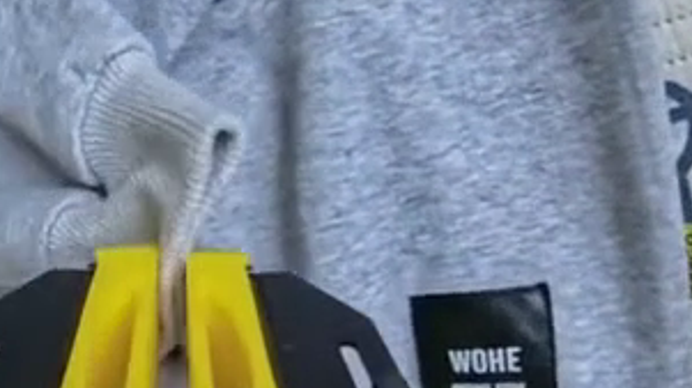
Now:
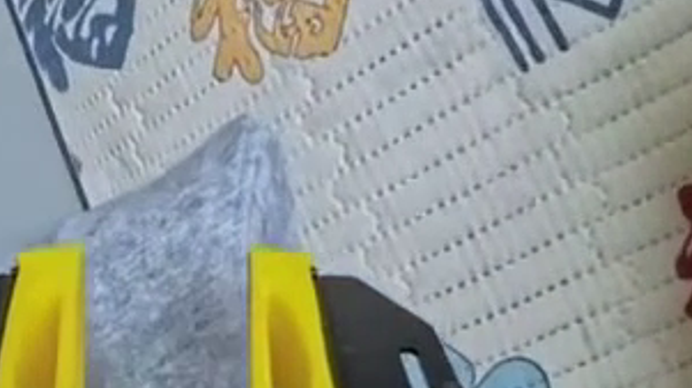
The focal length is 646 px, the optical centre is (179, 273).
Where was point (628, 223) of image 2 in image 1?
out of view
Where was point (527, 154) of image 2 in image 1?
out of view
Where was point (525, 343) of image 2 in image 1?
out of view
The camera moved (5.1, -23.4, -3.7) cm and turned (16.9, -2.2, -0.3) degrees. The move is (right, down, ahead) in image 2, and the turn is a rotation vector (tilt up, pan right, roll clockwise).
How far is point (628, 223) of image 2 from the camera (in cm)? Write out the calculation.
Same point in image 1: out of view, so can't triangulate
Depth by eye ≈ 20.4 cm
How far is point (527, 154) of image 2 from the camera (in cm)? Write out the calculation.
Same point in image 1: out of view, so can't triangulate
Depth by eye ≈ 22.2 cm
